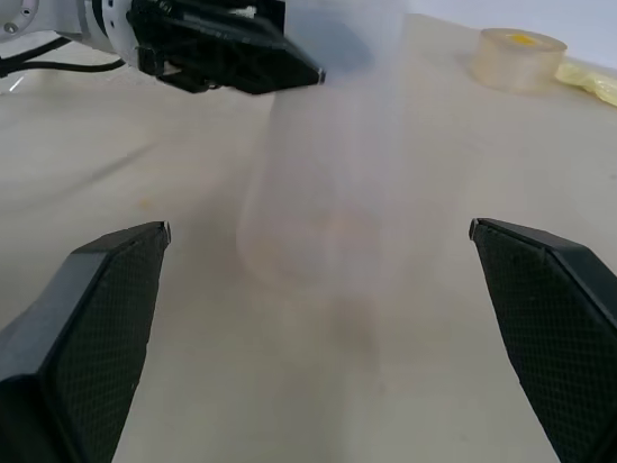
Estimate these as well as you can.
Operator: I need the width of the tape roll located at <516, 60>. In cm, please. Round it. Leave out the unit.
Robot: 8
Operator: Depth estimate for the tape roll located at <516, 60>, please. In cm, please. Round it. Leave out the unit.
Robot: 48
